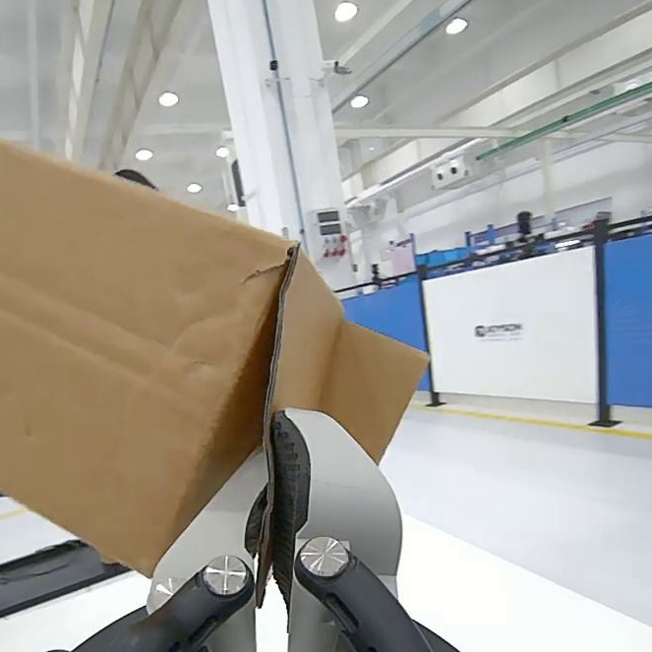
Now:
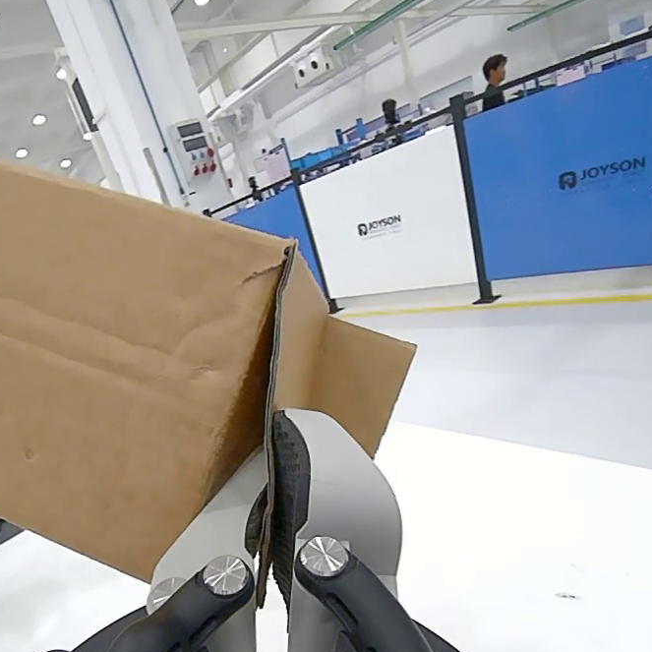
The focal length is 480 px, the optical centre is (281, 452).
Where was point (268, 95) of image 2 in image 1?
[404, 193]
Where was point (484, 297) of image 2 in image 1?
[602, 420]
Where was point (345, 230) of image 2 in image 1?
[462, 329]
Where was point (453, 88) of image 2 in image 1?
[591, 206]
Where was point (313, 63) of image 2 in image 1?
[452, 169]
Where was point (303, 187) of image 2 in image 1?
[426, 282]
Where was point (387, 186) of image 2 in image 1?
[513, 292]
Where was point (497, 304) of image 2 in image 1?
[615, 430]
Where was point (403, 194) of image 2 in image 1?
[528, 303]
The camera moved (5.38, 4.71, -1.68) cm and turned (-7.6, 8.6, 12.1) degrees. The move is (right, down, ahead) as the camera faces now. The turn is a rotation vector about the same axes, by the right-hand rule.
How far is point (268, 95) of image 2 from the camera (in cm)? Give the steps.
Match in image 1: (404, 193)
Lens distortion: too large to triangulate
Estimated depth ≈ 510.4 cm
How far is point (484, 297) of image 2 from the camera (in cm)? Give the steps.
Match in image 1: (602, 420)
Lens distortion: too large to triangulate
Estimated depth ≈ 296.5 cm
